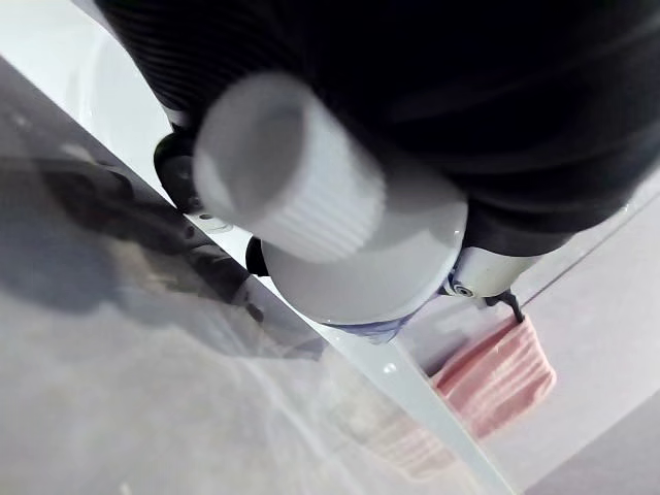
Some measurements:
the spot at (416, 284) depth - 7.6 centimeters
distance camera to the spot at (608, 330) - 74.3 centimeters
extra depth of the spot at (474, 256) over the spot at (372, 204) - 3.1 centimeters
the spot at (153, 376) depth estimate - 15.3 centimeters
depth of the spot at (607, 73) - 5.8 centimeters
